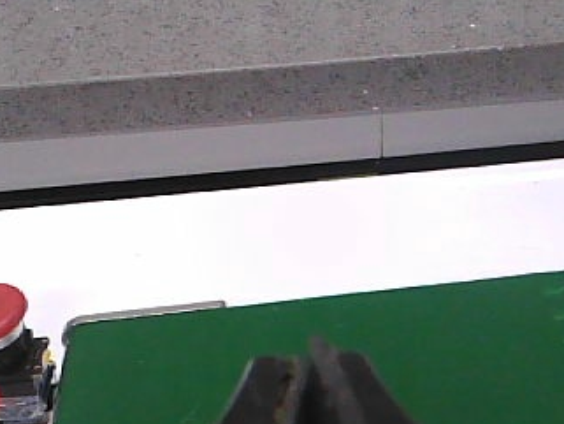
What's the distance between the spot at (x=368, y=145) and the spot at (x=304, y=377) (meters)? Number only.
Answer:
0.499
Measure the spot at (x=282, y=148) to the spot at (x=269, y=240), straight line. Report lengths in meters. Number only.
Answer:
0.073
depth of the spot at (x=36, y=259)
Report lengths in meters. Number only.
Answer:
0.570
